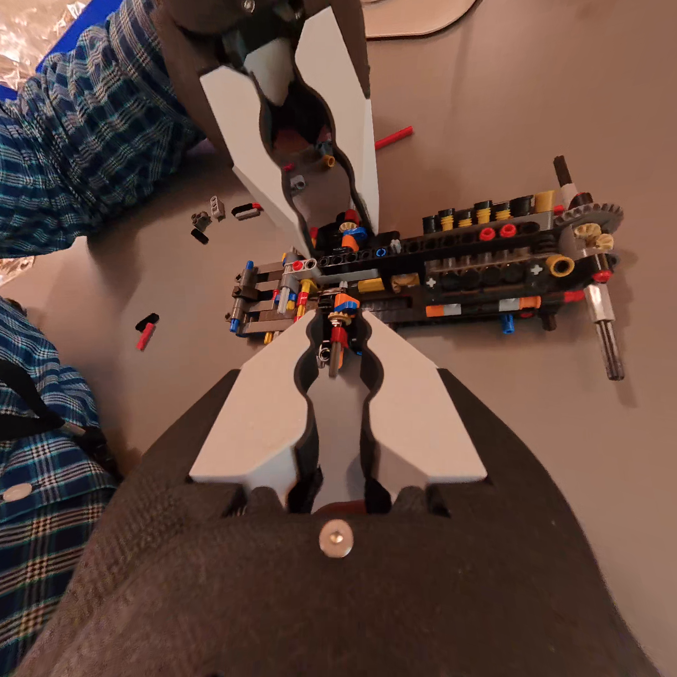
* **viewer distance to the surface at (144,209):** 33.2 cm
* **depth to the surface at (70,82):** 24.4 cm
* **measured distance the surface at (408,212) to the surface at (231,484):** 18.6 cm
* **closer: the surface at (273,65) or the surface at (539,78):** the surface at (273,65)
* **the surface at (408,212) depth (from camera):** 19.1 cm
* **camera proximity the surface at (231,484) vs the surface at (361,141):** the surface at (231,484)
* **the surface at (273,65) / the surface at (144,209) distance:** 25.6 cm
